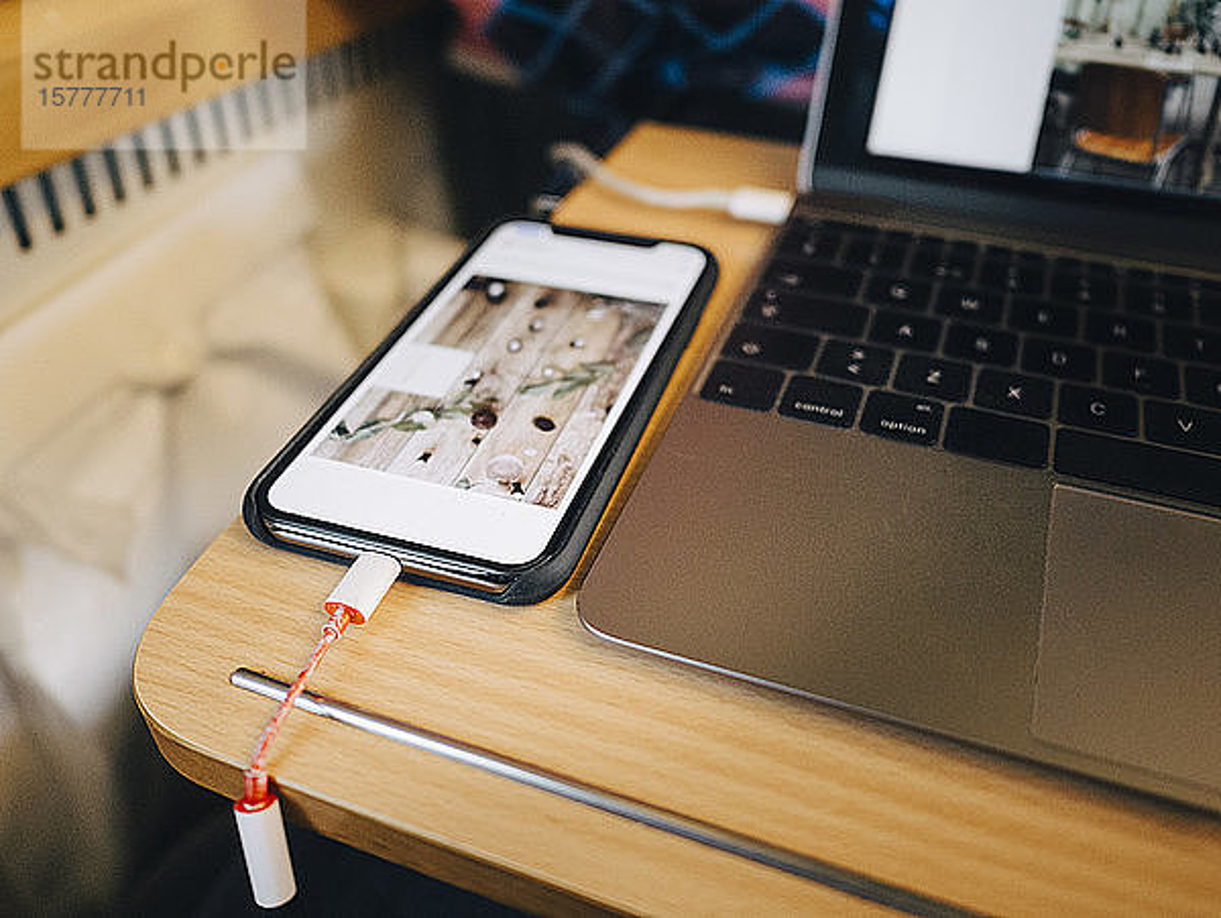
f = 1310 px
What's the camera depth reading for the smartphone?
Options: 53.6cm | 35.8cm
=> 35.8cm
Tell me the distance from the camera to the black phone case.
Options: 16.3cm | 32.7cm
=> 32.7cm
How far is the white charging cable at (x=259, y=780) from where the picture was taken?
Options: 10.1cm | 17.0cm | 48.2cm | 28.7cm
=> 28.7cm
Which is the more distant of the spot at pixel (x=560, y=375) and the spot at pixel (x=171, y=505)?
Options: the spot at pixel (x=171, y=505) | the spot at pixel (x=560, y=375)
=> the spot at pixel (x=171, y=505)
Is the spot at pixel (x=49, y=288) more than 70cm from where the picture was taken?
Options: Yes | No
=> No
